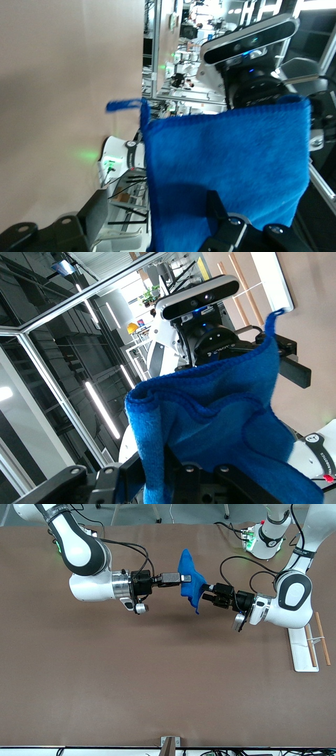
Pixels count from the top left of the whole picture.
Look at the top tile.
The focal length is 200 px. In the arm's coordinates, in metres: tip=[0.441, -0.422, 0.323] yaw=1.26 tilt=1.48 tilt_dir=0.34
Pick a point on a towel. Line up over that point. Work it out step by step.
Towel: pixel (231, 152)
Spot straight below the gripper: (156, 204)
Error right in the image ≈ 0.036 m
Error up in the image ≈ 0.039 m
Image right, in the arm's axes = (cos(yaw), sin(yaw)) = (cos(1.26), sin(1.26)) = (0.306, 0.952)
Image up, in the arm's axes = (-sin(yaw), cos(yaw)) = (-0.952, 0.306)
Move = error right × image right + error up × image up = 0.036 × (0.306, 0.952) + 0.039 × (-0.952, 0.306) = (-0.026, 0.046) m
New position = tip + move = (0.441, -0.422) + (-0.026, 0.046) = (0.415, -0.376) m
Length of the move = √((-0.026)² + 0.046²) = 0.053 m
Lined up before the move (within 0.02 m)? 0.053 ≥ 0.02, so no
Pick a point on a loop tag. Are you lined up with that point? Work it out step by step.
Loop tag: pixel (123, 105)
Spot straight below the gripper: (156, 204)
Error right in the image ≈ 0.058 m, ignoring height (the point only appears left of the landing spot because of the viewpoint)
Error up in the image ≈ 0.052 m
Image right, in the arm's axes = (cos(yaw), sin(yaw)) = (cos(1.26), sin(1.26)) = (0.306, 0.952)
Image up, in the arm's axes = (-sin(yaw), cos(yaw)) = (-0.952, 0.306)
Move = error right × image right + error up × image up = 0.058 × (0.306, 0.952) + 0.052 × (-0.952, 0.306) = (-0.032, 0.071) m
New position = tip + move = (0.441, -0.422) + (-0.032, 0.071) = (0.409, -0.351) m
Length of the move = √((-0.032)² + 0.071²) = 0.078 m
Lined up (within 0.02 m)? 0.078 ≥ 0.02, so no
